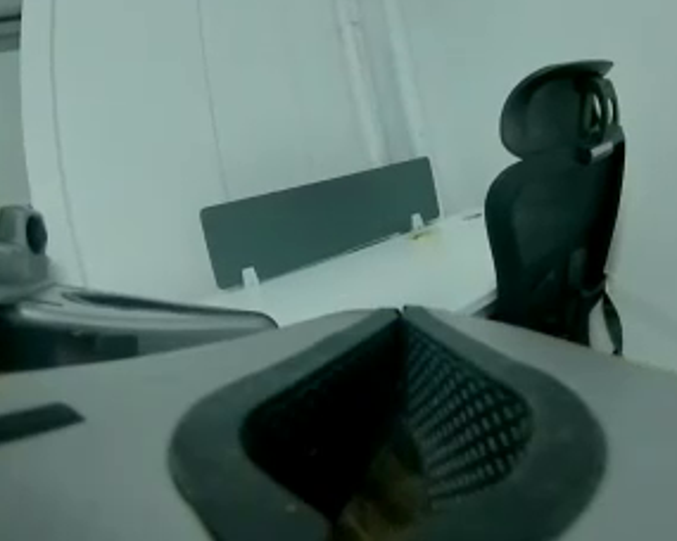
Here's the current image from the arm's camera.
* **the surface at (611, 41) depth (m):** 0.679
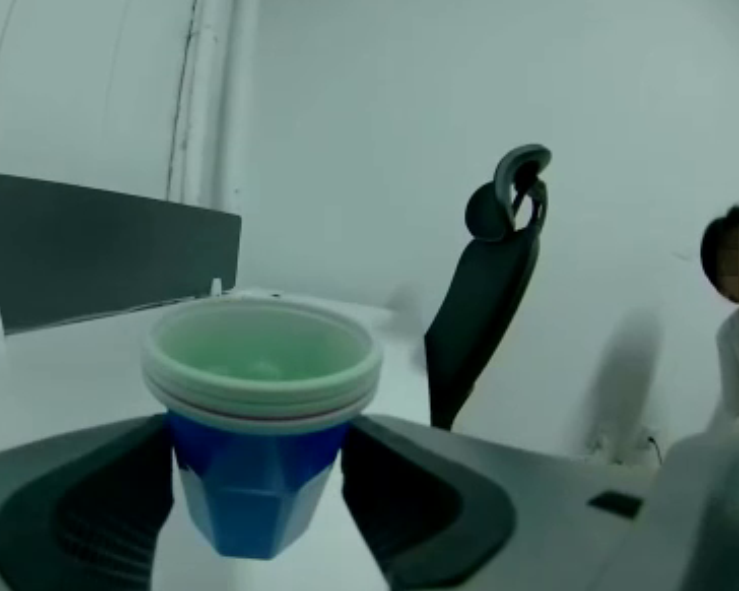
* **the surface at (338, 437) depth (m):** 0.086
